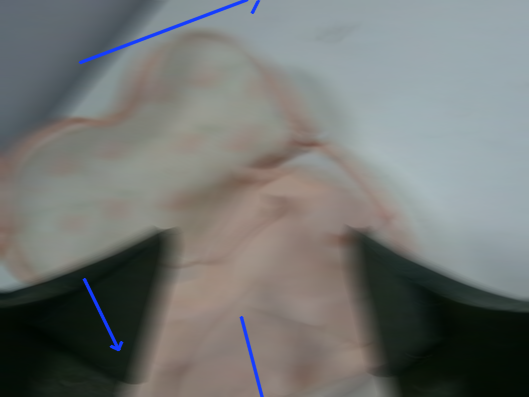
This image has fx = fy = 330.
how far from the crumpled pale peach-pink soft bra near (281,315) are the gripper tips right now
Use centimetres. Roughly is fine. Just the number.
9
